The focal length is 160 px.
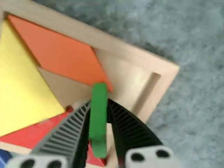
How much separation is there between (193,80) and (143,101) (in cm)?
3.6

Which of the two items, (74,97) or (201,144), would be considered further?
(201,144)

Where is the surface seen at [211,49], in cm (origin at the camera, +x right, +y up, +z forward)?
(6.3, 2.0, 9.7)

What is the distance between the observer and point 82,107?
0.110 metres

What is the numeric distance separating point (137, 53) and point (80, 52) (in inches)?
1.37

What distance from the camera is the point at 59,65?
0.332 feet

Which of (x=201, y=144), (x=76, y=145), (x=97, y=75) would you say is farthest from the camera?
(x=201, y=144)

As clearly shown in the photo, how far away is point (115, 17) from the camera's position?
91 millimetres

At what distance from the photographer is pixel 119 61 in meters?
0.103

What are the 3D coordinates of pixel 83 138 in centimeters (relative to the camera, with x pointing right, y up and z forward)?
(-1.5, -3.3, 9.3)

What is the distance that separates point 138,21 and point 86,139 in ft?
0.256

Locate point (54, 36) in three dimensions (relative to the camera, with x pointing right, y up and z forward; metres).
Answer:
(-0.031, 0.026, 0.092)

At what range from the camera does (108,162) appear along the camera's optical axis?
0.486 ft

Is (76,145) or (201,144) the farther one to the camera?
(201,144)

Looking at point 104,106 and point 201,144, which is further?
point 201,144

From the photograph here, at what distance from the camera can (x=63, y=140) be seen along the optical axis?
0.277ft

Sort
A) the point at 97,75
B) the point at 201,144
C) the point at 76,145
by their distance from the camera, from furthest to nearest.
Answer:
the point at 201,144
the point at 97,75
the point at 76,145

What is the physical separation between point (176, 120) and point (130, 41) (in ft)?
0.240

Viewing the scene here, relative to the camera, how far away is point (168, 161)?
2.71 inches

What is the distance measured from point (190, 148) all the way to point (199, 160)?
25mm

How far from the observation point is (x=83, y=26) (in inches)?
3.48

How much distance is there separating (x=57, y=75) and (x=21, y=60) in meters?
0.022

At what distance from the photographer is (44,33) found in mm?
91
